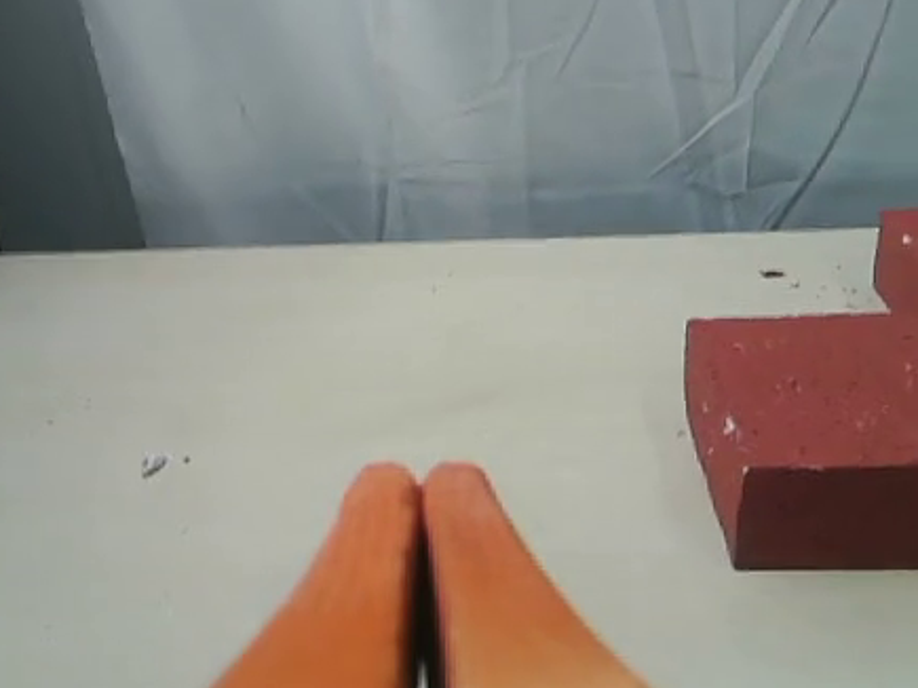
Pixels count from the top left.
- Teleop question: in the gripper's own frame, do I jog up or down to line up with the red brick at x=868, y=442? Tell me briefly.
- Go down.
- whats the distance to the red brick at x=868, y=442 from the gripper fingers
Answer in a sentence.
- The separation between the fingertips and the red brick at x=868, y=442 measures 33.0 centimeters.
